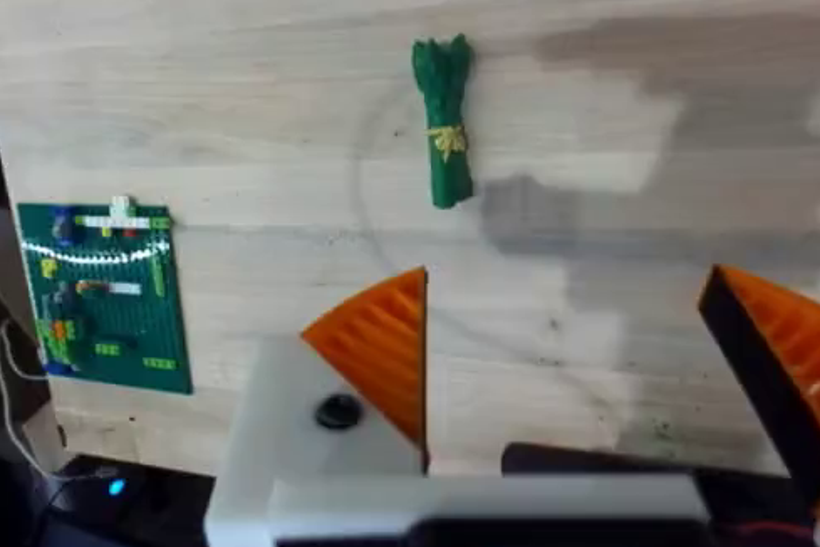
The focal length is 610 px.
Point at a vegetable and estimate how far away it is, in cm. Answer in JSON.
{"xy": [445, 119], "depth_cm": 36.9}
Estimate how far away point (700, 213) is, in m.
0.35
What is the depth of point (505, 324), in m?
0.41
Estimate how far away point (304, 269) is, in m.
0.45
